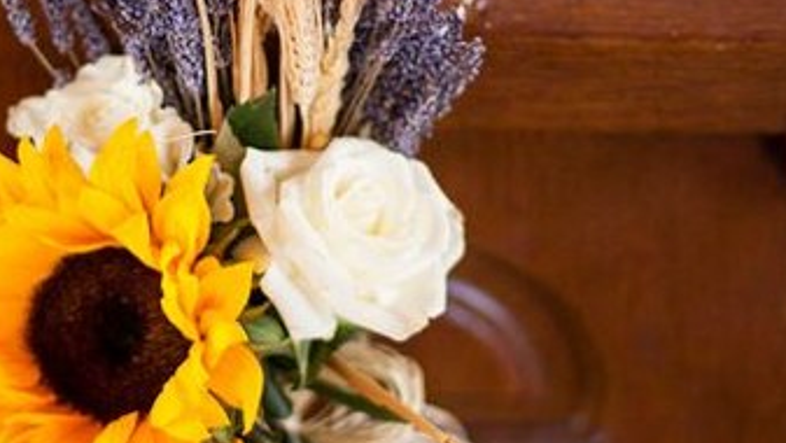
Estimate the distance that separates the sunflower brown center near (103, 334) and point (595, 332). I need it in mm. A rough figure will do. Leave out the unit.
Answer:
293
Kindly provide the distance between the sunflower near (73, 327) and the white rose bud near (353, 236). I need it in mm. A rough figure will do. Leave out the unit.
Answer:
86
Could you work out the distance between point (640, 336) and point (705, 285)? I need it in mm. A rough figure will do. Leave out the unit.
Answer:
35
Is the white rose bud near (353, 236) less than 600 mm out from the lens? Yes or no?
Answer:
no
Tell me if point (705, 285) is farther away than the sunflower brown center near (103, 334). Yes or no?
Answer:
yes
Depth-wise, which is further back, point (640, 336) or the sunflower near (73, 327)?
Answer:
point (640, 336)
Distance of point (595, 332) from the lens? I need it in mm. A rough figure will do. Leave out the unit.
Answer:
1125
Find the depth of point (157, 257). I need it in mm. A rough figure will do. Leave out the unit.
Answer:
861
